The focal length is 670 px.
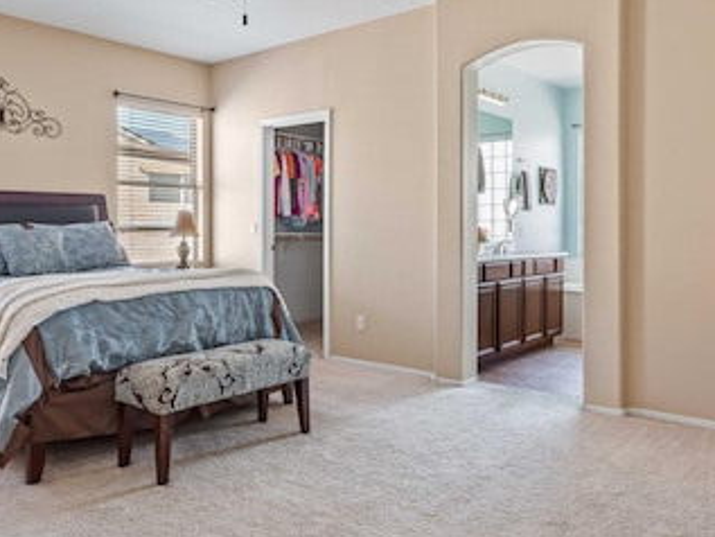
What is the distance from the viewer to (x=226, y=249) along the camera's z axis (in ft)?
20.8

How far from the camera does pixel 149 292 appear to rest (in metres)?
3.40

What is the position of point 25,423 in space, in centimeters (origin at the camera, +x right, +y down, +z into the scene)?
(-142, 65, 294)

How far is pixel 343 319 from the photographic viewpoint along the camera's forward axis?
216 inches

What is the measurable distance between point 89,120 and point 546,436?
427 centimetres

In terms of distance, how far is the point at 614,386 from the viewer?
12.8 ft

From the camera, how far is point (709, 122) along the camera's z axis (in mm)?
3533

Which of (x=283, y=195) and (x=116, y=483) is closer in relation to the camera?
(x=116, y=483)

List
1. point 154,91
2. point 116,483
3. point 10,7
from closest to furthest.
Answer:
point 116,483 < point 10,7 < point 154,91

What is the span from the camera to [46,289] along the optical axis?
3161 millimetres

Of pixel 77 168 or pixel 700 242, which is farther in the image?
pixel 77 168

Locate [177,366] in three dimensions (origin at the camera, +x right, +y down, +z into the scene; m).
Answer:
(-0.81, 0.43, 3.05)

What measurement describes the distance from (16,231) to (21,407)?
78.1 inches

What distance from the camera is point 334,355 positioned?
5.56m

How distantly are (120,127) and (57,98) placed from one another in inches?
23.2

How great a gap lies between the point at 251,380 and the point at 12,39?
348cm

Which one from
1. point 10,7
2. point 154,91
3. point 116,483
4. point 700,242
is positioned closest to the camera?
point 116,483

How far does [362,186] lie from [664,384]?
2.58m

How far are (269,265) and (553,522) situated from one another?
157 inches

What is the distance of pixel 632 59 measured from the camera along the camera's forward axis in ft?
12.3

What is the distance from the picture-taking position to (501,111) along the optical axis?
6.46 metres

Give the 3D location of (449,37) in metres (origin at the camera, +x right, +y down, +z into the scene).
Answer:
(0.64, -1.60, 4.55)
